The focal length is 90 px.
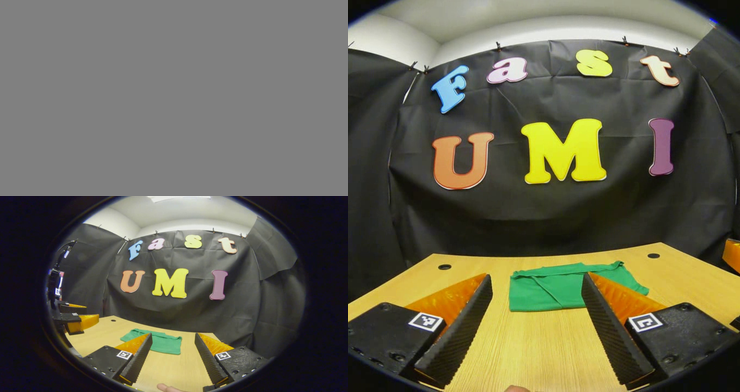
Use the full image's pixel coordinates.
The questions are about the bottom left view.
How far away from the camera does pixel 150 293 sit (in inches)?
33.65

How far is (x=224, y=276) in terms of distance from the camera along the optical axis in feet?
2.174

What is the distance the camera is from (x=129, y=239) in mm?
1093

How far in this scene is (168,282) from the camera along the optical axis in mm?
825

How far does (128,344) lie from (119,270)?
120.1 centimetres

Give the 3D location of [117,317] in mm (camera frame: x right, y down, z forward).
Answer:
(-676, 279, 826)

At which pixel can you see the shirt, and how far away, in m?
(160, 341), 0.515 m

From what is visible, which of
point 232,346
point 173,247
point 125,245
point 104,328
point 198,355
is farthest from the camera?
point 125,245

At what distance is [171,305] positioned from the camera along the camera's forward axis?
31.33 inches

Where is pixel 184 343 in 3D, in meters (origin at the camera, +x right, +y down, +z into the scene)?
(0.072, 0.376, 0.527)

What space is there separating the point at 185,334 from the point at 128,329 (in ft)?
1.641

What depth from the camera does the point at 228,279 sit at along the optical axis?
667 millimetres

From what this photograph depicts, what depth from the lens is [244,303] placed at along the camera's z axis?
1.996ft

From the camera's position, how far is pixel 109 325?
0.573 meters

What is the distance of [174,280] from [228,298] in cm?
53.9

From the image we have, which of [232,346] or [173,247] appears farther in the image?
[173,247]

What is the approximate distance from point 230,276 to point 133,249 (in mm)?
1320

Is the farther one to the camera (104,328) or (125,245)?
(125,245)
